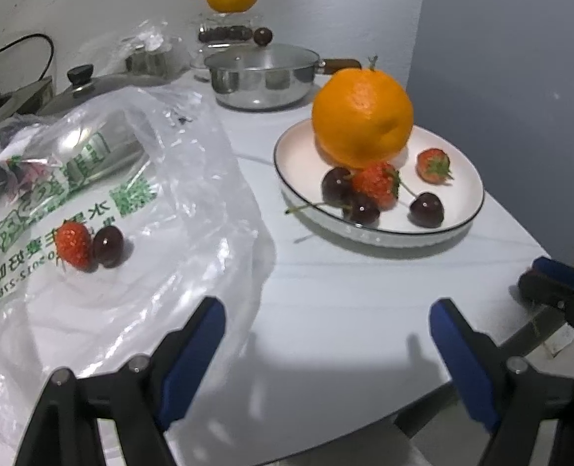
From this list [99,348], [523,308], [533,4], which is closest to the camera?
[99,348]

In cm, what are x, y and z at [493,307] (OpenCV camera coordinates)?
(14.4, 5.5, 17.5)

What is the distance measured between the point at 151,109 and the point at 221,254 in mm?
125

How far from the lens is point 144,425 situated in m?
0.055

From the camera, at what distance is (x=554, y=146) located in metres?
0.284

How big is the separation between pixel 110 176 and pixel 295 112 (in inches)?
9.84

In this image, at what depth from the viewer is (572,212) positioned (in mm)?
280

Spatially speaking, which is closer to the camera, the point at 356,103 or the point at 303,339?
the point at 303,339

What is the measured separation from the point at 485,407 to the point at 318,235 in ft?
0.576

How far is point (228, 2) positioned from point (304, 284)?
48.1cm

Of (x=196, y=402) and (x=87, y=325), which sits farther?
(x=87, y=325)

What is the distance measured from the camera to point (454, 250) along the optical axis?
21.3 centimetres

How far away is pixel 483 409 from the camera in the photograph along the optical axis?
0.195 feet

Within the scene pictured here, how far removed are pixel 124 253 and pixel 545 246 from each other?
1.749 feet

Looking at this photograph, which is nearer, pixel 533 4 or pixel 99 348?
pixel 99 348

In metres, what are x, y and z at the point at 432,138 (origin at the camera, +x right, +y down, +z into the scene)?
(0.150, -0.100, 0.281)

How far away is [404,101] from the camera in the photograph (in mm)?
228

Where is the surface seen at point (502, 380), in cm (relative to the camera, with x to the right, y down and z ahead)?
(5.6, 4.1, 5.9)

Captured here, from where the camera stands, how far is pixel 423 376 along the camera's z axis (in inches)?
5.77

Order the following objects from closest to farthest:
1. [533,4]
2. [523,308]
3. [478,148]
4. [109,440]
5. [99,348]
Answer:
[109,440] < [99,348] < [523,308] < [533,4] < [478,148]

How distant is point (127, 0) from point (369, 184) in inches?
25.12

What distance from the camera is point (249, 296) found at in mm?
188

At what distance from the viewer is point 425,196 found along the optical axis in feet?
0.684
